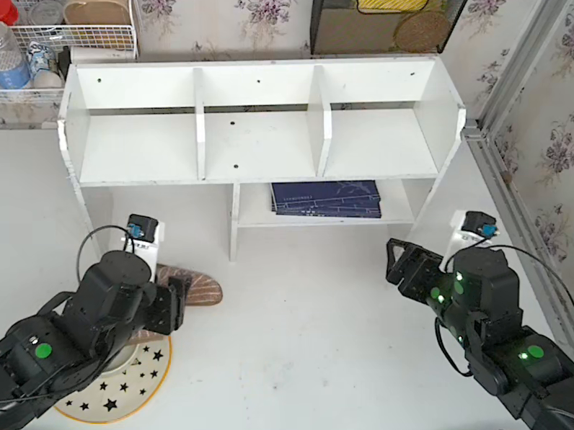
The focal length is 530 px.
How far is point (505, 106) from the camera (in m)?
1.218
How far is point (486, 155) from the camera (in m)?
1.206
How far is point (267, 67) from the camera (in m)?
0.814
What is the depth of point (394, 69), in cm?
83.1
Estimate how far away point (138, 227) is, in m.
0.640
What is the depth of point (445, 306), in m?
0.665
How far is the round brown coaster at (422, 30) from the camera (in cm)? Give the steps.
Edges: (394, 30), (449, 30)
True span ≈ 10.3 cm
Apparent span = 449 - 394 = 55 px
Distance = focal length * true span / apparent span = 530 * 10.3 / 55 = 99.3 cm
